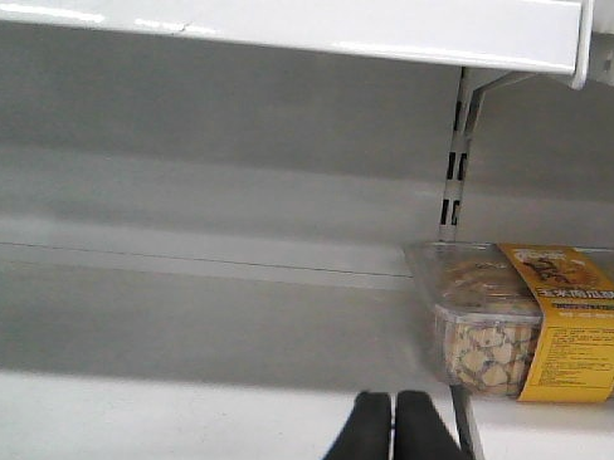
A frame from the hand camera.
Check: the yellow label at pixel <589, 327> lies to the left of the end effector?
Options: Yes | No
No
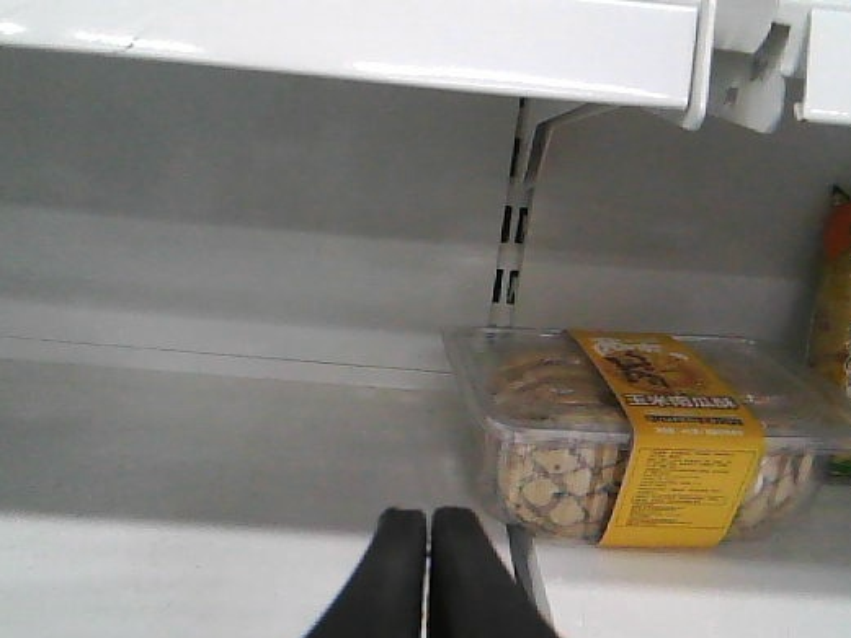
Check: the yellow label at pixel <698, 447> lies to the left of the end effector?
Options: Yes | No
No
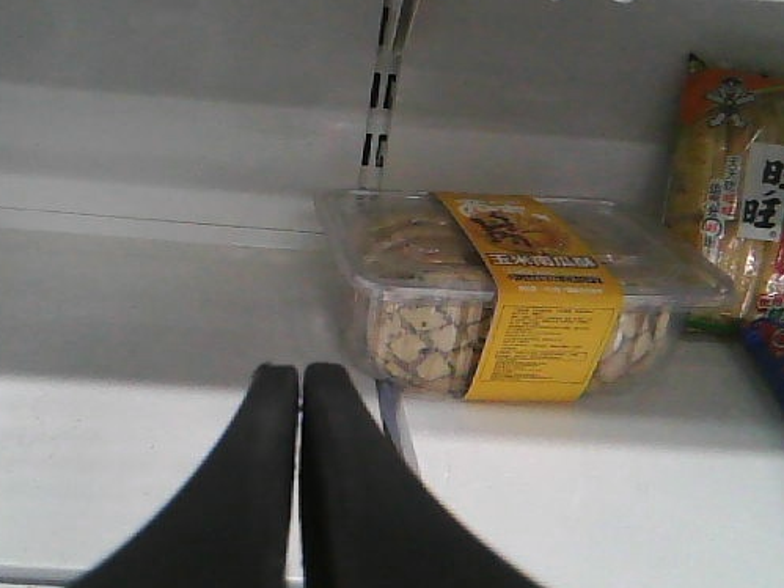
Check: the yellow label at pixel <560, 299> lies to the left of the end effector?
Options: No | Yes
No
